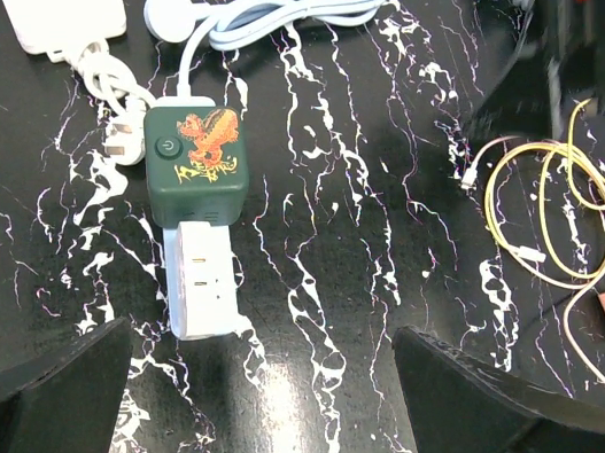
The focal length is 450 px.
[request] how far ahead of the gripper tips is the round power button seen at x=169, y=146 along its axis
A. 8.8cm B. 13.2cm
[reply] B
[request] Is the dark green plug block seen at x=194, y=145 still farther away than 30cm along the line the tool tip is pointing?
A. Yes B. No
[reply] B
[request] Sideways, where's the dark green plug block seen at x=194, y=145 compared to the fingertips?
A. right: 4.2cm B. left: 4.2cm
[reply] B
